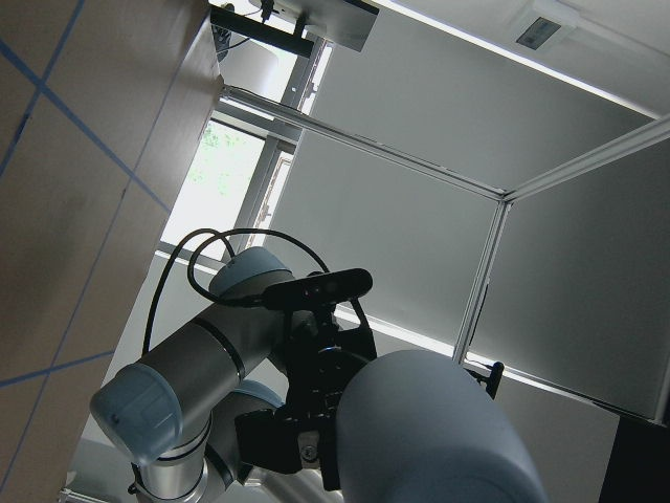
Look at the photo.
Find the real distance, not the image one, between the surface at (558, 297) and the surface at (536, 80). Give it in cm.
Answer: Approximately 123.1 centimeters
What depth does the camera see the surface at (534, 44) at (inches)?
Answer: Approximately 101.8 inches
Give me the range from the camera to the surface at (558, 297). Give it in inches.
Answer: Approximately 107.3 inches
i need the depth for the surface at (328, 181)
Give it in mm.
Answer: Approximately 2570 millimeters
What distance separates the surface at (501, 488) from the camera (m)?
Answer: Approximately 0.208 meters
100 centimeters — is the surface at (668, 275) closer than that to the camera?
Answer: No
